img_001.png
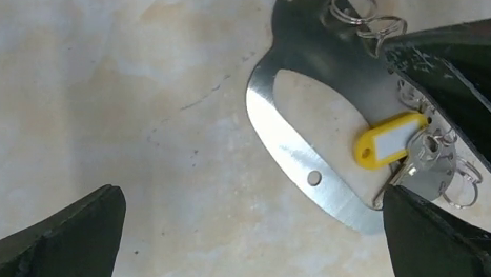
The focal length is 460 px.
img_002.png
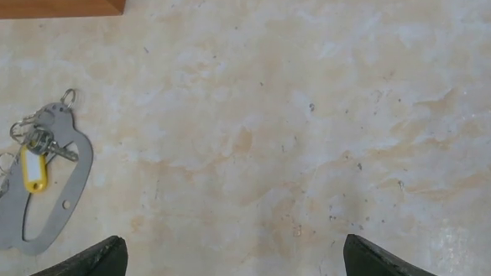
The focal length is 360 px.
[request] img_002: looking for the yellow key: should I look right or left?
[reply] left
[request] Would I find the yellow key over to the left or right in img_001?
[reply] right
